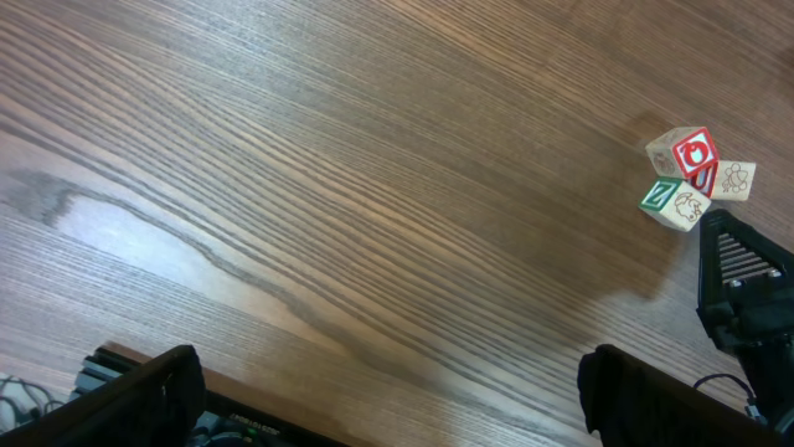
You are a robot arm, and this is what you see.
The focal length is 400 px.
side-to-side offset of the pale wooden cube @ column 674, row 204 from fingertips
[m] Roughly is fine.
right by 0.21
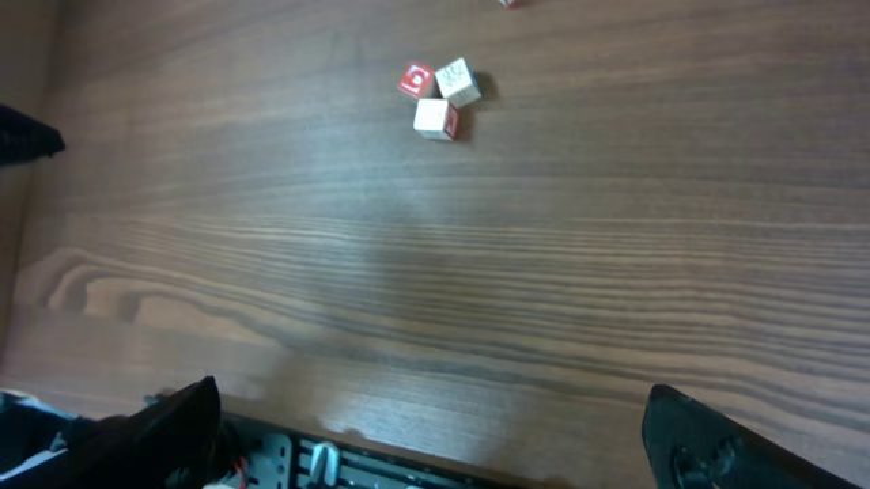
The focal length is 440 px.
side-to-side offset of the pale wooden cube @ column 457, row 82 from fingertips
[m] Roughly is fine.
right by 0.02
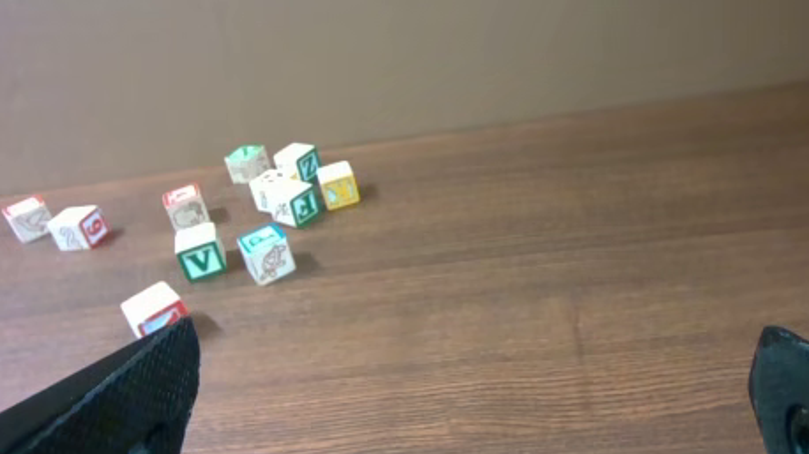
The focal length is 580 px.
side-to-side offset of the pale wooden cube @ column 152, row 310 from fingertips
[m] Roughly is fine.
left by 0.21
